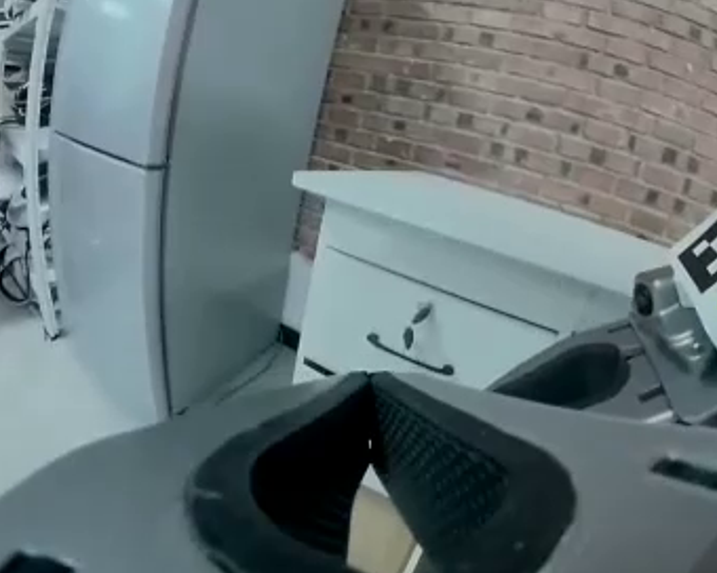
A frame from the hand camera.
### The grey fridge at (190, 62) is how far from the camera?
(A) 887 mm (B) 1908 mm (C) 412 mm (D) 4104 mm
C

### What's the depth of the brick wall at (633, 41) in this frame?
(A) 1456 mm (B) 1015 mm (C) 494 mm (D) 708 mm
C

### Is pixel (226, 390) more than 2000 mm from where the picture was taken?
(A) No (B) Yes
A

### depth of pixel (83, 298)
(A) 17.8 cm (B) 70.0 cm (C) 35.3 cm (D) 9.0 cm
B

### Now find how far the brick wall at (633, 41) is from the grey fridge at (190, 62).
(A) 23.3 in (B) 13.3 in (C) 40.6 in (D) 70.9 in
C

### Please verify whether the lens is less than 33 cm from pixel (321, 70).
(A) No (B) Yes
A

